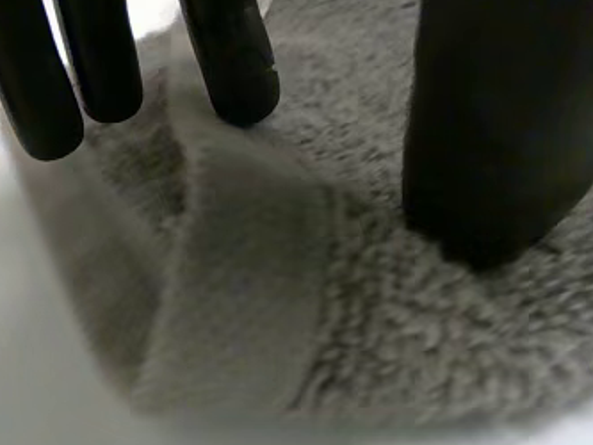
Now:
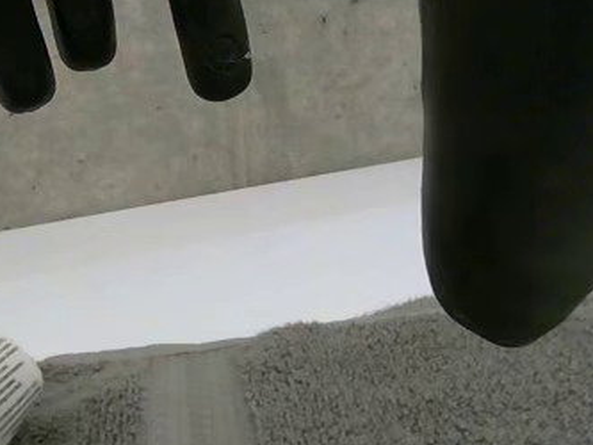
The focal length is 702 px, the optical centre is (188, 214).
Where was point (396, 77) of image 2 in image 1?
out of view
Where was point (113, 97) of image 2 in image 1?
out of view
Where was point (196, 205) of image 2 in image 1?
out of view
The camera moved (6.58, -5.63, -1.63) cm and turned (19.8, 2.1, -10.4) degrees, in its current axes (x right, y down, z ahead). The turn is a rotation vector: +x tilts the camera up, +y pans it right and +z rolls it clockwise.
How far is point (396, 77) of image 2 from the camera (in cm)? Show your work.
Same point in image 1: out of view, so can't triangulate
Depth by eye: about 72.1 cm
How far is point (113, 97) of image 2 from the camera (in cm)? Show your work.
Same point in image 1: out of view, so can't triangulate
Depth by eye: about 62.5 cm
